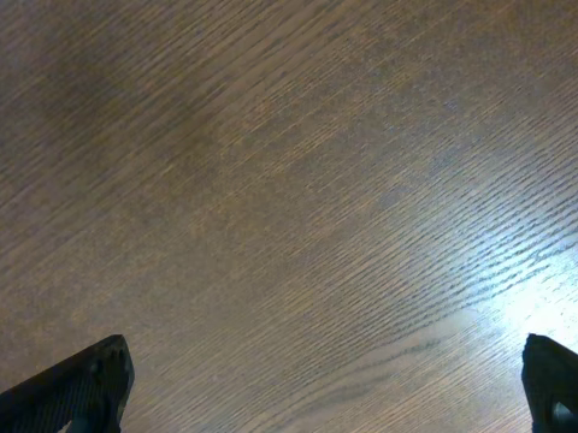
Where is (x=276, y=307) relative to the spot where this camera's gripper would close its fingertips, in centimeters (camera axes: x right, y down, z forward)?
(-1.4, 1.6, 12.4)

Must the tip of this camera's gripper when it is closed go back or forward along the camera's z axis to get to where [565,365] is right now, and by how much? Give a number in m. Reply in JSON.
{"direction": "back", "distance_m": 0.023}

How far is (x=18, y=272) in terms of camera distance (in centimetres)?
21.6

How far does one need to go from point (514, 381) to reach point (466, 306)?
0.061 m

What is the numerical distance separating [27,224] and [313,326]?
16.0 centimetres

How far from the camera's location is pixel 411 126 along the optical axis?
19.8 centimetres

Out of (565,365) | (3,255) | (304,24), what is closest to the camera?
(565,365)

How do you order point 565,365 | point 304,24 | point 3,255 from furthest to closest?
1. point 3,255
2. point 304,24
3. point 565,365

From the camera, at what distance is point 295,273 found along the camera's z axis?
21.4 centimetres

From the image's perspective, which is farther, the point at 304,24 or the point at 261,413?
the point at 261,413

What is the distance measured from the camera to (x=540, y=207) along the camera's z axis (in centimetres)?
20.5

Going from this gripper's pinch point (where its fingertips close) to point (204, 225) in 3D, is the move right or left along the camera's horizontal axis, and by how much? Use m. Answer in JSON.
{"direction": "left", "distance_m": 0.051}

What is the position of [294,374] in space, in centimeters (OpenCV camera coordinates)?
(0.4, 9.2, 22.7)

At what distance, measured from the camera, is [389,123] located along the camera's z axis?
198 millimetres

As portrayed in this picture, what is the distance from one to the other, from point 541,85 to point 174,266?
0.216 meters

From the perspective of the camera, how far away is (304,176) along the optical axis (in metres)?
0.204

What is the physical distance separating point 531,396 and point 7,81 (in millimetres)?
245

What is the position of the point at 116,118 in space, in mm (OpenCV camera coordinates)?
(-85, -49, 200)

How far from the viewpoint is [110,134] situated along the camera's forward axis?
0.660 ft

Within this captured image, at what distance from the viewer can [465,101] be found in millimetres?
195

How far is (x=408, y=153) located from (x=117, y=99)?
14.9 cm

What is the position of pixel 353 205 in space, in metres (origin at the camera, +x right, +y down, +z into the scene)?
(0.035, -0.006, 0.206)

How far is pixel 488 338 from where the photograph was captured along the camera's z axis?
22.0cm

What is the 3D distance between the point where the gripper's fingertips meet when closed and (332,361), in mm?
140

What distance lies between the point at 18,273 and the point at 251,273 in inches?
4.81

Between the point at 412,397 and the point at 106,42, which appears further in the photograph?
the point at 412,397

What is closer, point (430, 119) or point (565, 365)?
point (565, 365)
